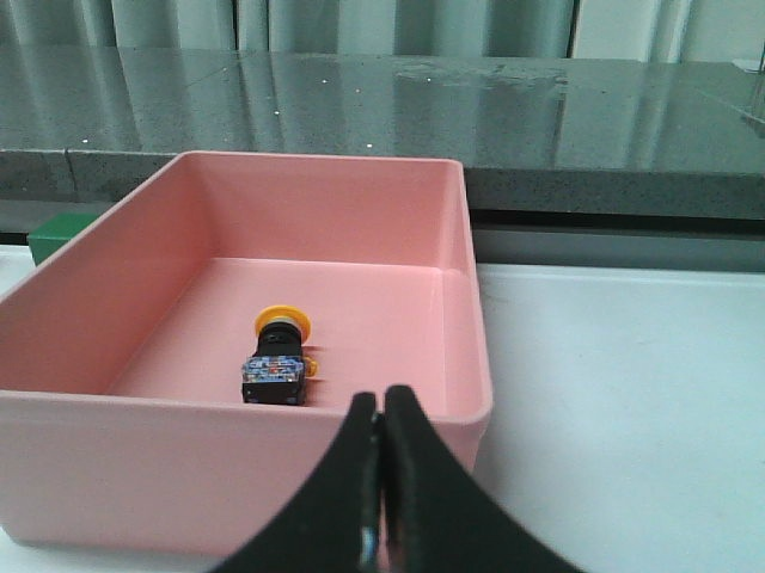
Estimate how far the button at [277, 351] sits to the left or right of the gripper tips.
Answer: Left by 2.6 inches
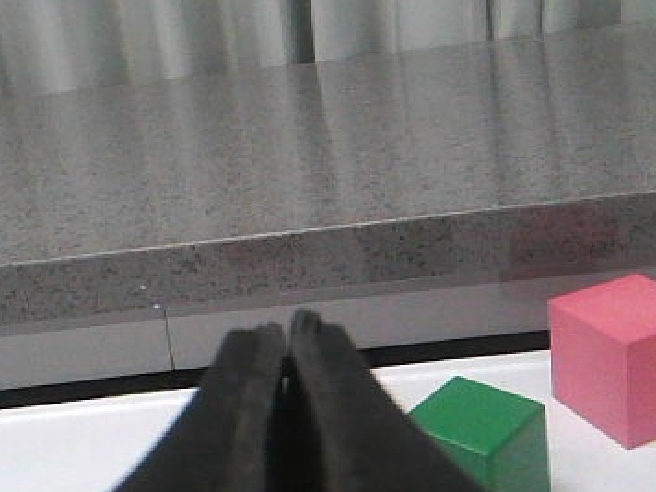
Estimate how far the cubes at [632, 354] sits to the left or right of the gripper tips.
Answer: Right by 6.9 inches
